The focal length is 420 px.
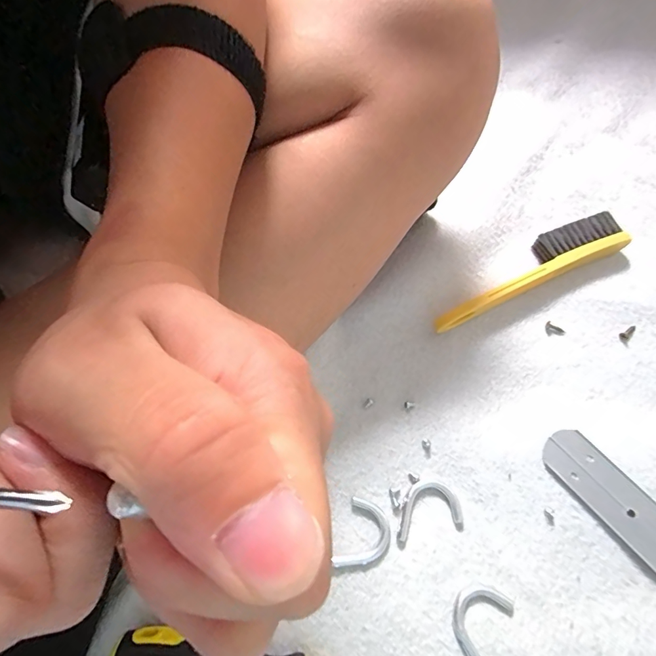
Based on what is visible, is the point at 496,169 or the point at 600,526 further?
the point at 496,169

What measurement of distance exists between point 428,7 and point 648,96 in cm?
31.1

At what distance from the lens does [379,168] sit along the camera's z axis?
0.229 meters

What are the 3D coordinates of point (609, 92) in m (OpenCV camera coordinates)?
(0.260, -0.217, 0.390)

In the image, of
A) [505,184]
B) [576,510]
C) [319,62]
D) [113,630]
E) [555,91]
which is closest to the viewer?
[319,62]

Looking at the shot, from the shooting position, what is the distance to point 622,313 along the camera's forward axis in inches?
12.77

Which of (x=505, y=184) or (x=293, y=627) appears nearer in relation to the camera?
(x=293, y=627)

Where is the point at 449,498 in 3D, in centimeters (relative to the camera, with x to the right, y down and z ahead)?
(8.0, 11.3, 28.0)

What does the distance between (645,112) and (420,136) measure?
0.972 feet

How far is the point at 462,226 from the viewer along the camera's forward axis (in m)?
0.337

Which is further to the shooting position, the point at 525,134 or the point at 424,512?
the point at 525,134

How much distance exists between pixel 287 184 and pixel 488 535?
9.83 inches

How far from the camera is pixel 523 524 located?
27.5cm

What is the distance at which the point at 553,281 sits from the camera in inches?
12.95

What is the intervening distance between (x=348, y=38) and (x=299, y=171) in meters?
0.069

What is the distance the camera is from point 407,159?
0.232 metres

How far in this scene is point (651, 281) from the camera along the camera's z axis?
13.03 inches

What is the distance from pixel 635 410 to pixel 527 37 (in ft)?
1.190

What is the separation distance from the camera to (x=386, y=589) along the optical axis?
260 millimetres

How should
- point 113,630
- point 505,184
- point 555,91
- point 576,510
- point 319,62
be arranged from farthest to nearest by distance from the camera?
point 555,91 > point 505,184 > point 576,510 > point 113,630 > point 319,62

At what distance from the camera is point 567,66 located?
0.397m

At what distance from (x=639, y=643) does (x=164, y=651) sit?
0.272m

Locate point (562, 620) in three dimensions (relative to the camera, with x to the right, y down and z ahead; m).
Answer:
(0.141, 0.176, 0.255)
